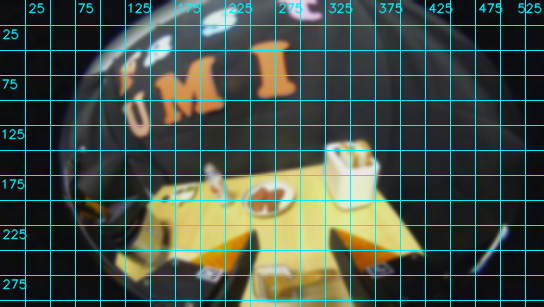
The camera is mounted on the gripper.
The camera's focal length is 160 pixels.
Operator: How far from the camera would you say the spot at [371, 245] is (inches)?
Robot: 3.3 in
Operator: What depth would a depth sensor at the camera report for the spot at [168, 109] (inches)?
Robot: 26.2 in
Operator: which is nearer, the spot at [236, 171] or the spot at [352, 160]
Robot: the spot at [352, 160]
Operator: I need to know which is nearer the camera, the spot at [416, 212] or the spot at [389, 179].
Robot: the spot at [416, 212]
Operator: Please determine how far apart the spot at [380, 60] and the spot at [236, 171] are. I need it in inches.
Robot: 38.6 in
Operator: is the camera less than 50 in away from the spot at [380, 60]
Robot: yes
